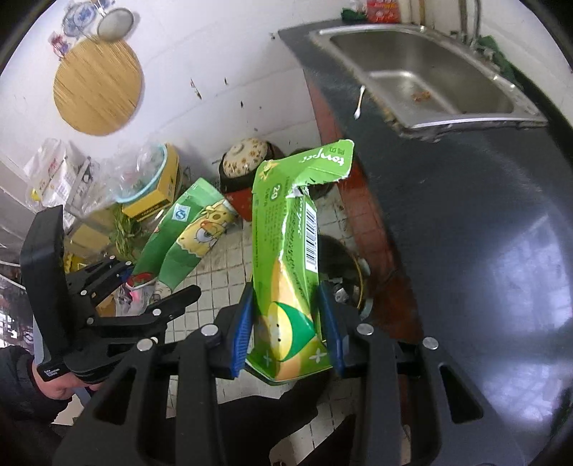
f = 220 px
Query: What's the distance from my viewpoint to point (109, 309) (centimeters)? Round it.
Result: 97 centimeters.
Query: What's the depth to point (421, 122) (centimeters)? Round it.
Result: 19 centimeters.
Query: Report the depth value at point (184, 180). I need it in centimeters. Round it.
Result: 90 centimeters.
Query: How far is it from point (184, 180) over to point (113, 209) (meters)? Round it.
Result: 0.37 meters.
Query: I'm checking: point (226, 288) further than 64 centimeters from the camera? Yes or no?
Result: Yes.
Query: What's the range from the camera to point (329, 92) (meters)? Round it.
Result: 0.27 meters.
